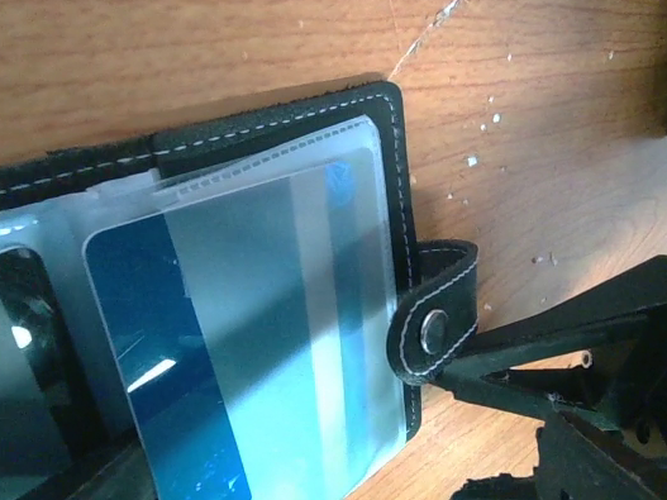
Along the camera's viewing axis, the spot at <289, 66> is 9.6 centimetres out.
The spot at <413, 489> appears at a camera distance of 16.6 centimetres.
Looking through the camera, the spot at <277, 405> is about 9.8 centimetres away.
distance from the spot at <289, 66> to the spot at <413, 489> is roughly 14.1 centimetres
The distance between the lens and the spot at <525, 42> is 14.3 centimetres.
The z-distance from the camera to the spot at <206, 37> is 8.5 centimetres.
